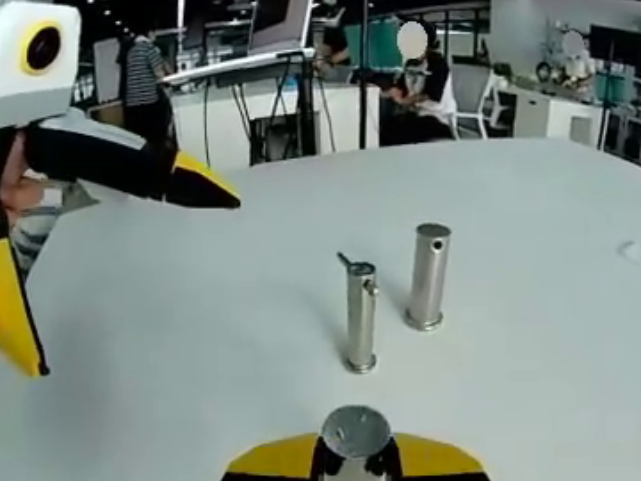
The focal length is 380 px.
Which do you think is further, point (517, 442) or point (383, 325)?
point (383, 325)

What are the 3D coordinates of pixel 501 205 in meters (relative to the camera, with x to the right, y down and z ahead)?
(0.215, -0.044, 0.413)

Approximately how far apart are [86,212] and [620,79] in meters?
4.500

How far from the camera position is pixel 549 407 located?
161 mm

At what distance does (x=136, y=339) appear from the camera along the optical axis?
0.228 m

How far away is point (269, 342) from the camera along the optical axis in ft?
0.735

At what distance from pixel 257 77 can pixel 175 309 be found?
553 millimetres

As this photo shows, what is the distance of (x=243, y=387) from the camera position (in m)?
0.192

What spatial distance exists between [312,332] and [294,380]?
0.042 meters

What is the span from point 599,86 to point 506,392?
4.355 metres

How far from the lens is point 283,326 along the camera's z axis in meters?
0.238

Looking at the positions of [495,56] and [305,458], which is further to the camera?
[495,56]

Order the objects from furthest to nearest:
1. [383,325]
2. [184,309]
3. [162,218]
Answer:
[162,218]
[184,309]
[383,325]

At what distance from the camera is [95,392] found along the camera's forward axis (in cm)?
18.4

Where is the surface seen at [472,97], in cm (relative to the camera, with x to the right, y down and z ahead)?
(108.0, -105.3, 243.0)

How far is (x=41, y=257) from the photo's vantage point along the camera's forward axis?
349 millimetres

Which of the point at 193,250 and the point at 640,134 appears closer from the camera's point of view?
the point at 193,250

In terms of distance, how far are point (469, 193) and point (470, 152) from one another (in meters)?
0.241

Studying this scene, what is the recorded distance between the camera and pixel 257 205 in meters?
0.431

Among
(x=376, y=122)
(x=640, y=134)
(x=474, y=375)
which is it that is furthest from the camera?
(x=640, y=134)

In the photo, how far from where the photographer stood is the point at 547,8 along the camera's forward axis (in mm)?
4101

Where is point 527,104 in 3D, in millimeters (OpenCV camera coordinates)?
(1910, -1313, 2983)

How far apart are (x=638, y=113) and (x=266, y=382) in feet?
17.685
